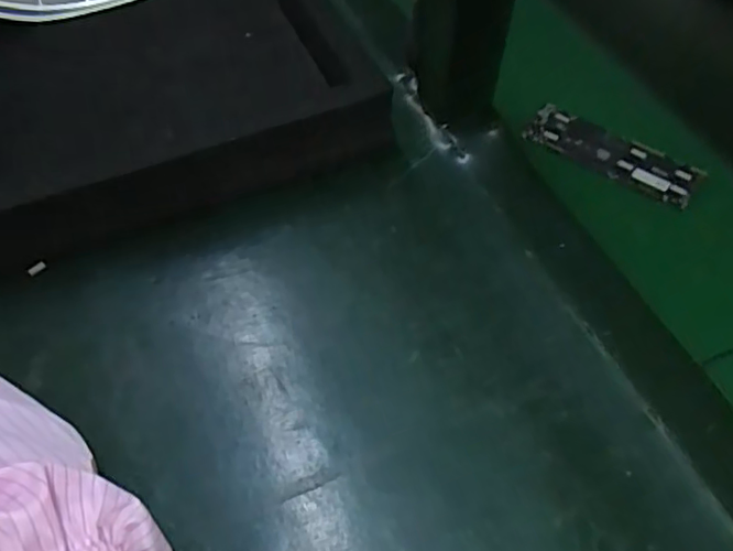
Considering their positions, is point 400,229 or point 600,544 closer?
point 600,544

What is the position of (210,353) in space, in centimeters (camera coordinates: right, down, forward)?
(-8.8, 4.4, 36.3)

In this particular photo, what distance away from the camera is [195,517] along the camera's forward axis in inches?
12.22

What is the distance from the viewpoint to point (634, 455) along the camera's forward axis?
32.2cm

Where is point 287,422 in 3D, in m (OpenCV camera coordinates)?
(-0.041, 0.077, 0.339)

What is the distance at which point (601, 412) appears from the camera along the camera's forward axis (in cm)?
33.8

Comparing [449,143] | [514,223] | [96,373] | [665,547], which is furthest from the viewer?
[449,143]

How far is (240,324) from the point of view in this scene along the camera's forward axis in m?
0.37

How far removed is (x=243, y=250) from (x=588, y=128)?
0.848 ft

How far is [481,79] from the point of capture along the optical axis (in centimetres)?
44.0

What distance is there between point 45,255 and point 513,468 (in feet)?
1.00

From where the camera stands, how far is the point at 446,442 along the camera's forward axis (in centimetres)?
33.2

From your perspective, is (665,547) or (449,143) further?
(449,143)

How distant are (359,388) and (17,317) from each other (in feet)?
0.72

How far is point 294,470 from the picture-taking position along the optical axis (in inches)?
12.73

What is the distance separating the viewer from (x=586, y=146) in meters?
0.46

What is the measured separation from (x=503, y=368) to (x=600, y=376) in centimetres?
5.2

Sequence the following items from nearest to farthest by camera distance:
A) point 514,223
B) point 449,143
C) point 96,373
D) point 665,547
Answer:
point 665,547 → point 96,373 → point 514,223 → point 449,143

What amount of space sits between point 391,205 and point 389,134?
52 mm

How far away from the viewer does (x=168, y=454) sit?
0.33 m

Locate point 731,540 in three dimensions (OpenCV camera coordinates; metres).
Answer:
(0.168, 0.122, 0.295)

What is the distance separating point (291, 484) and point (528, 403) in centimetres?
13.1

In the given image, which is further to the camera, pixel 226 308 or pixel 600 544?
pixel 226 308
